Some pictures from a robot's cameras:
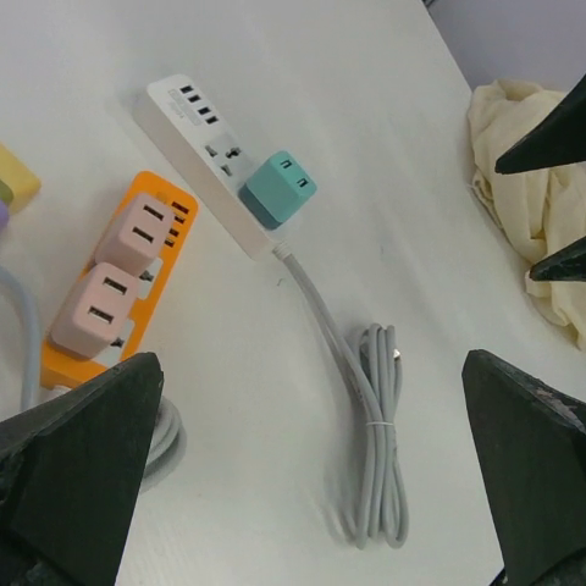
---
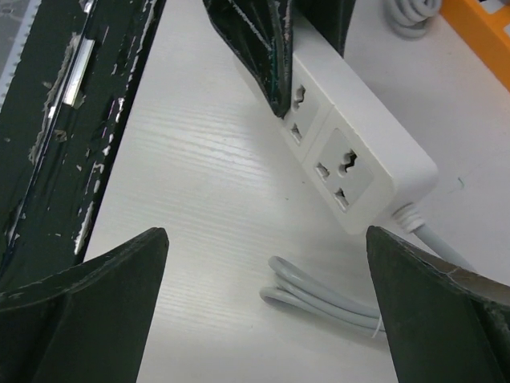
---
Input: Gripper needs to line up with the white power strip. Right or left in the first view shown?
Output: left
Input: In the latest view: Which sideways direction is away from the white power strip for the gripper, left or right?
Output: left
